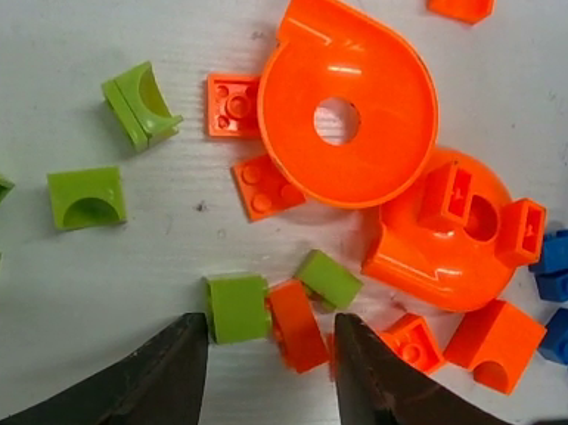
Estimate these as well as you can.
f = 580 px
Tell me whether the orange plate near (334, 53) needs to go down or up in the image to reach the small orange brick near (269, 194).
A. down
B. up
A
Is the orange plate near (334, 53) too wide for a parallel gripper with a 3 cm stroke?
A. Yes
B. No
A
